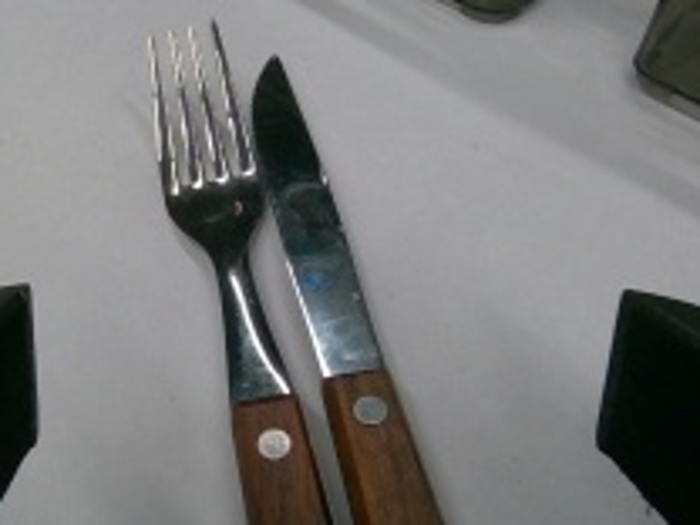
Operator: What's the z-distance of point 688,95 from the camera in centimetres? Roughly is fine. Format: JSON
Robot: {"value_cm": 20}
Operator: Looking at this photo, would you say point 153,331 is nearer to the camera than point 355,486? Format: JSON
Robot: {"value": false}
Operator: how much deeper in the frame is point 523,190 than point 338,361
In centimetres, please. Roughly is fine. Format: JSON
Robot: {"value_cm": 4}
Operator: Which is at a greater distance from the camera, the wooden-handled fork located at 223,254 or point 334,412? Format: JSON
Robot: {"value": "wooden-handled fork located at 223,254"}
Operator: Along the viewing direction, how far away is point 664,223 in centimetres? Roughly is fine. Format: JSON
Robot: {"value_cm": 18}
